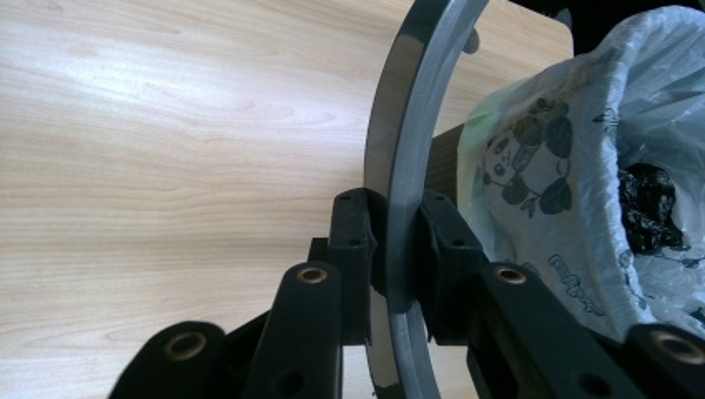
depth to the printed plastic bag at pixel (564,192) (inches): 7.9
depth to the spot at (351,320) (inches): 3.1
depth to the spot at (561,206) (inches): 8.0
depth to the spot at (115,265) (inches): 12.3
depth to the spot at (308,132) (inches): 15.8
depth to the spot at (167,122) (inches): 13.4
